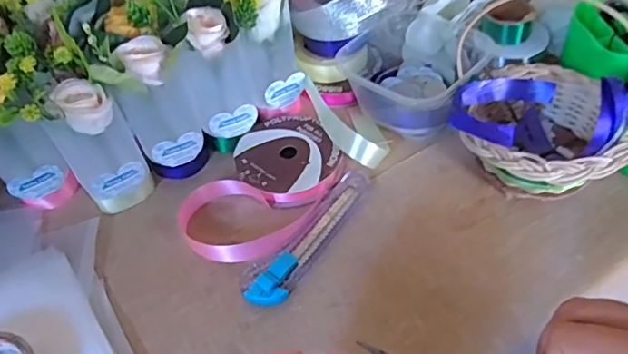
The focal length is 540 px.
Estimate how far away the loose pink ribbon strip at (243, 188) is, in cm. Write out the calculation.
Edge pixels: (179, 207), (339, 179)
Actual size across the view ~ 13.3 cm
Size in the image = sqrt((339 - 179)**2 + (207 - 179)**2) = 162 px
Distance = focal length * actual size / size in the image = 540 * 13.3 / 162 = 44.3 cm
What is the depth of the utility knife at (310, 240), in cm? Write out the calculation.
Edge pixels: (245, 300), (369, 180)
Actual size across the view ~ 13.7 cm
Size in the image = sqrt((369 - 245)**2 + (300 - 180)**2) = 173 px
Distance = focal length * actual size / size in the image = 540 * 13.7 / 173 = 42.8 cm
